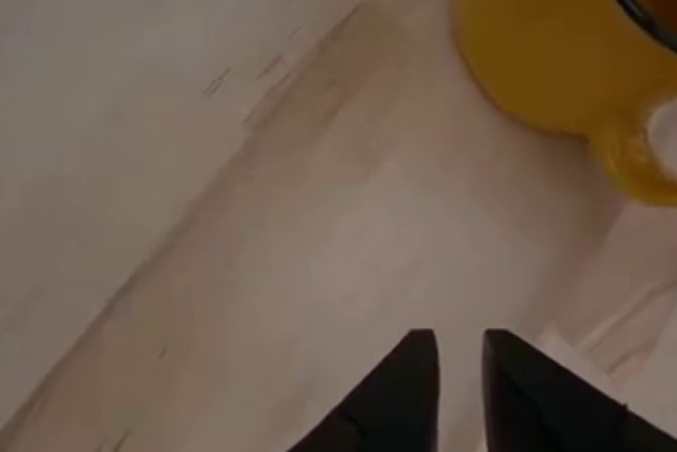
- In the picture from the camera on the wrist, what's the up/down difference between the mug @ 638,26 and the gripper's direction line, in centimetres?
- up 5.4 centimeters
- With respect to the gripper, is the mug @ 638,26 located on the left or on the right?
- right
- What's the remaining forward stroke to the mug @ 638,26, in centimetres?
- 9.7 centimeters
